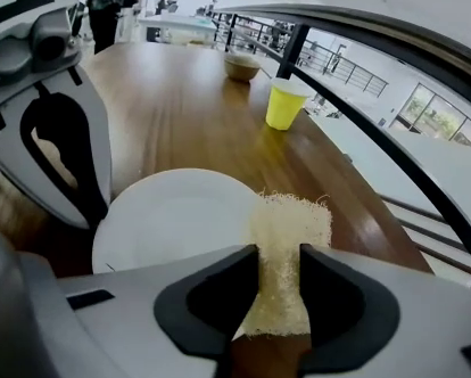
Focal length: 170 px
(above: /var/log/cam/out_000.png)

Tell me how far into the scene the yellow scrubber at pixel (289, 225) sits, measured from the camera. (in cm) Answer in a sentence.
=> Judging by eye, the yellow scrubber at pixel (289, 225) is 12.1cm from the camera.
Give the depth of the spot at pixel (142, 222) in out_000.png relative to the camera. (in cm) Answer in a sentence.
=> The range from the camera to the spot at pixel (142, 222) in out_000.png is 15.8cm.
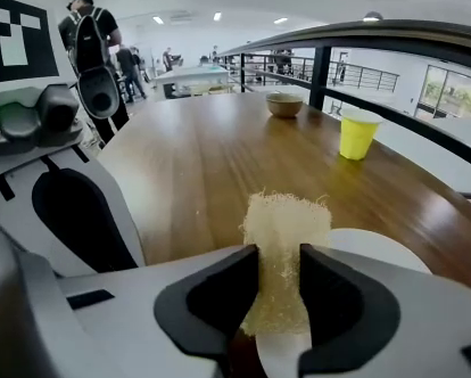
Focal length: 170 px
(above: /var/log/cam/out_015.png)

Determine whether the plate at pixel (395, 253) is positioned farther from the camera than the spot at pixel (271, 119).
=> No
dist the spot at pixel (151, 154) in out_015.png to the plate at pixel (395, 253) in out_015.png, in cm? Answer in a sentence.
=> The vector from the spot at pixel (151, 154) in out_015.png to the plate at pixel (395, 253) in out_015.png has a length of 40.4cm.
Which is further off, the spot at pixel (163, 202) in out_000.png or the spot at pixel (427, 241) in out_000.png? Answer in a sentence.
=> For the spot at pixel (163, 202) in out_000.png versus the spot at pixel (427, 241) in out_000.png, the deeper object is the spot at pixel (427, 241) in out_000.png.
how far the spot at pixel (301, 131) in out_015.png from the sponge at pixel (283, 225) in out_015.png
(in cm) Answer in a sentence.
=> Between the spot at pixel (301, 131) in out_015.png and the sponge at pixel (283, 225) in out_015.png, the distance is 31.1cm.
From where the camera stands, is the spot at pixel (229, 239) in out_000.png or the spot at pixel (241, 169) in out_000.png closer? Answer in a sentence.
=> Of the spot at pixel (241, 169) in out_000.png and the spot at pixel (229, 239) in out_000.png, the one nearer the lens is the spot at pixel (229, 239) in out_000.png.
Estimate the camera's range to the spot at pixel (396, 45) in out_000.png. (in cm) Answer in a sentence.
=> The camera is separated from the spot at pixel (396, 45) in out_000.png by 17.1cm.
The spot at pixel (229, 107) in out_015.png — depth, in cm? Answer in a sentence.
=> The estimated depth of the spot at pixel (229, 107) in out_015.png from the camera is 53.4cm.
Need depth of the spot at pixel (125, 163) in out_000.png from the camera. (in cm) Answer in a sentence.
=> From where the picture was taken, the spot at pixel (125, 163) in out_000.png is about 19.9cm away.
